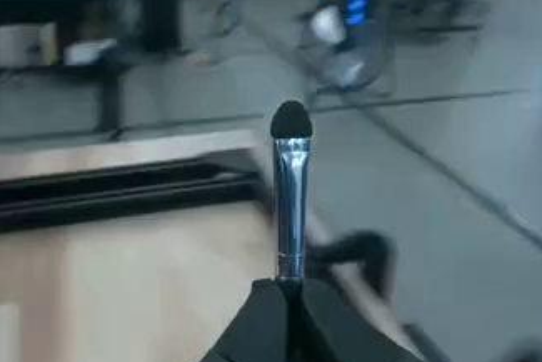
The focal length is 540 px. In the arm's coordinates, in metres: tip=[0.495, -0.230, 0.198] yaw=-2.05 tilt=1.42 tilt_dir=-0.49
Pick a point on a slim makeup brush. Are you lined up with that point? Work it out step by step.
Slim makeup brush: pixel (289, 206)
Where the gripper would land, going straight down: (291, 299)
Offset right in the image ≈ -0.004 m
Offset up in the image ≈ 0.000 m
Image right, in the arm's axes = (cos(yaw), sin(yaw)) = (cos(-2.05), sin(-2.05)) = (-0.461, -0.887)
Image up, in the arm's axes = (-sin(yaw), cos(yaw)) = (0.887, -0.461)
Move = offset right * image right + offset up * image up = -0.004 * (-0.461, -0.887) + 0.000 * (0.887, -0.461) = (0.002, 0.004) m
Goal = tip + move = (0.495, -0.230) + (0.002, 0.004) = (0.497, -0.226) m
Distance to move = sqrt(0.002^2 + 0.004^2) = 0.004 m
Lined up (within 0.02 m)? 0.004 < 0.02, so yes
